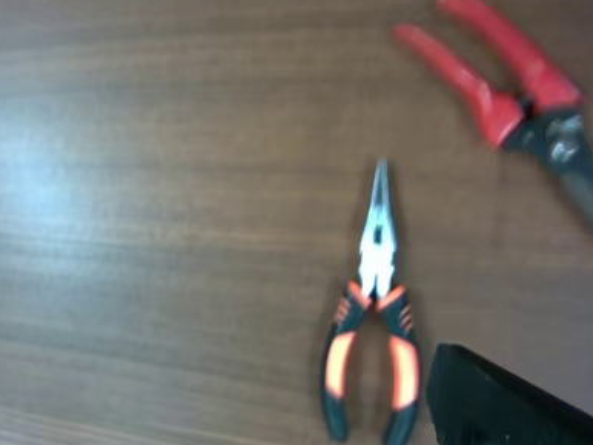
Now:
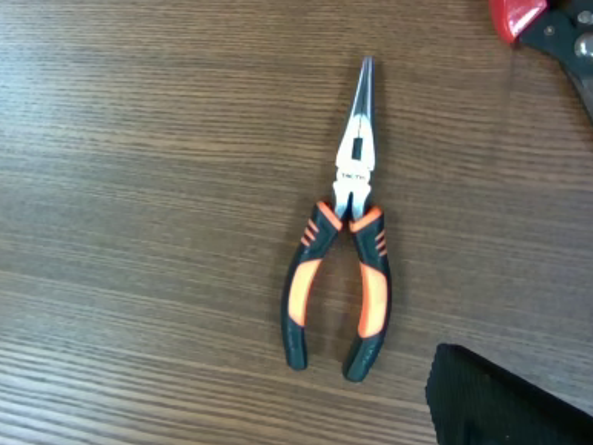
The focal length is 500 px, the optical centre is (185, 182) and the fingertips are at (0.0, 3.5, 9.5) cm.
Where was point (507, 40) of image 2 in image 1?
[495, 144]
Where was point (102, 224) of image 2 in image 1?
[156, 307]
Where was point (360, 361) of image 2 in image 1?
[397, 431]
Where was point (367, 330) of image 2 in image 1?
[401, 400]
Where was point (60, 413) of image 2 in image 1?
out of view
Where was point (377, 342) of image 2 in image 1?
[411, 413]
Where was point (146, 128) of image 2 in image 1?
[196, 222]
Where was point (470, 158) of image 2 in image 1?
[479, 243]
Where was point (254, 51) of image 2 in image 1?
[286, 159]
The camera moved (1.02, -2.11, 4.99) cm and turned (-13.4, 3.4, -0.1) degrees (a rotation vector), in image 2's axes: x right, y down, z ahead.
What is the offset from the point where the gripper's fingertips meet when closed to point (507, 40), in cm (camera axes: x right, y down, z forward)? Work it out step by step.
Same point in image 1: (495, 144)
Lens distortion: small
Corrected for the turn = (495, 144) rotated by (13.4, -3.4, 0.1) degrees = (468, 26)
Parallax in x = 468 - 507 = -39 px
Pixels from centre = 468 - 185 = 283 px
Depth = (focal length × move right - pixels from centre × move ahead) / parallax = (500 × 1.02 - 283 × 4.99) / (-39) = (510 - 1412.17) / (-39) = -902.17 / (-39) = 23.1 cm
Right of the camera ≈ 15.1 cm
Down from the camera ≈ -6.6 cm
From the fingertips = (right, down, depth) - fingertips = (15.1, -6.6, 23.1) - (0.0, 3.5, 9.5) = (15.1, -10.1, 13.6) cm
Is that point where the fingertips would close? no
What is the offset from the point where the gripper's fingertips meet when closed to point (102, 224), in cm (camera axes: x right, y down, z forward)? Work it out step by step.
Same point in image 1: (156, 307)
Lens distortion: small
Corrected for the turn = (156, 307) rotated by (13.4, -3.4, 0.1) degrees = (127, 188)
Parallax in y = 188 - 224 = -36 px
Pixels from centre = 188 - 182 = 6 px
Depth = (focal length × move down - pixels from centre × move ahead) / parallax = (500 × (-2.11) - 6 × 4.99) / (-36) = (-1055 - 29.94) / (-36) = -1084.94 / (-36) = 30.1 cm
Right of the camera = (x - centre x) × depth / focal length = (102 - 185) × 30.1 / 500 = -5.0 cm
Down from the camera = (y - centre y) × depth / focal length = (224 - 182) × 30.1 / 500 = 2.5 cm
From the fingertips = (right, down, depth) - fingertips = (-5.0, 2.5, 30.1) - (0.0, 3.5, 9.5) = (-5.0, -1.0, 20.6) cm
Is that point where the fingertips would close? no
